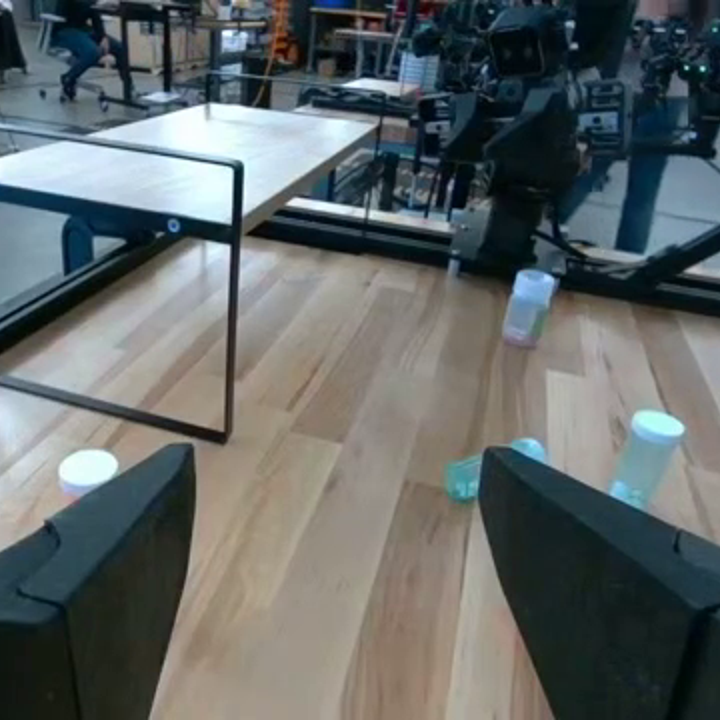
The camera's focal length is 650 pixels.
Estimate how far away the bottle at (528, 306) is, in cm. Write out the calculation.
Physical size ≈ 6.7 cm
Opposite edges: (517, 345), (539, 270)
Size in the image = √((539 − 517)² + (345 − 270)²) = 78 px
Distance from the camera = focal length × physical size / size in the image = 650 × 6.7 / 78 = 55.8 cm
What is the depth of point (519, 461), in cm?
9.8
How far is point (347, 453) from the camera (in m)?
0.418
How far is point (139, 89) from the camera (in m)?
4.778
